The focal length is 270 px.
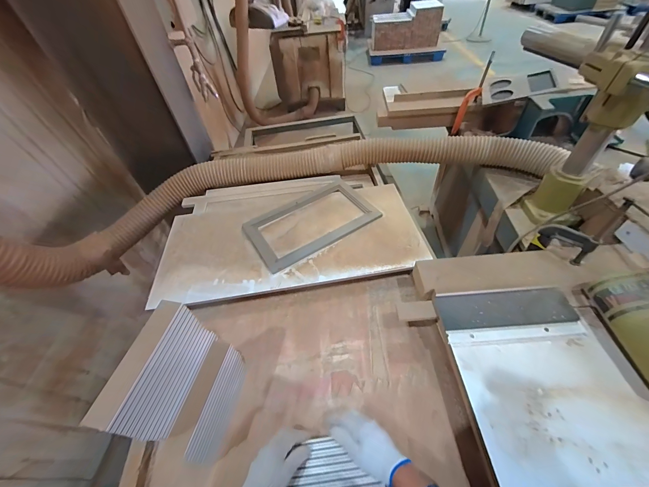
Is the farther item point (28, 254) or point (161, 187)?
point (161, 187)

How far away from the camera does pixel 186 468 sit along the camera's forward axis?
57.0 cm

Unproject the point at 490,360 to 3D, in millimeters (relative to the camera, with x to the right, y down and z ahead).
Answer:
(347, 245, 572)

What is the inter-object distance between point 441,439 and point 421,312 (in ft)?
0.931

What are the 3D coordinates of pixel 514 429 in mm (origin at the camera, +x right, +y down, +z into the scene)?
(347, 339, 499)

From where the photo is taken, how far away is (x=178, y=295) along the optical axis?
2.640 ft

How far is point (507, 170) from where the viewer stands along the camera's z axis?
3.369ft

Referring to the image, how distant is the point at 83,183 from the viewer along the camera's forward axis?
1.441 meters

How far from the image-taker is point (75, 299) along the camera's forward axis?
1084 mm

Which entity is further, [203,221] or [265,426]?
[203,221]

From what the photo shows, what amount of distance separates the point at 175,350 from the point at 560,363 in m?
0.761

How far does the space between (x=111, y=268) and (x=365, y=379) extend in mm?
998

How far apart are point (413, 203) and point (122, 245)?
2102 millimetres

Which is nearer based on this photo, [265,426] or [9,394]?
[265,426]

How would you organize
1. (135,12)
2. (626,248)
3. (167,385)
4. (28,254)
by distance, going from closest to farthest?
(167,385), (626,248), (28,254), (135,12)

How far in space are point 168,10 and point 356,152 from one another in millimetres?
943

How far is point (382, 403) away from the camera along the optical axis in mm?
629

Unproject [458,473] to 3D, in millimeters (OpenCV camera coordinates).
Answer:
(265, 454, 539)

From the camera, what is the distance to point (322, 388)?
0.658m

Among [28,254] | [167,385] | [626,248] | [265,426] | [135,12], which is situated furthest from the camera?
[135,12]

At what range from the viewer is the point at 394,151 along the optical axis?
3.901 ft

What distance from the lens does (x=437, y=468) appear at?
1.797 feet

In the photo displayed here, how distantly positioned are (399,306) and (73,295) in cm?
123.4
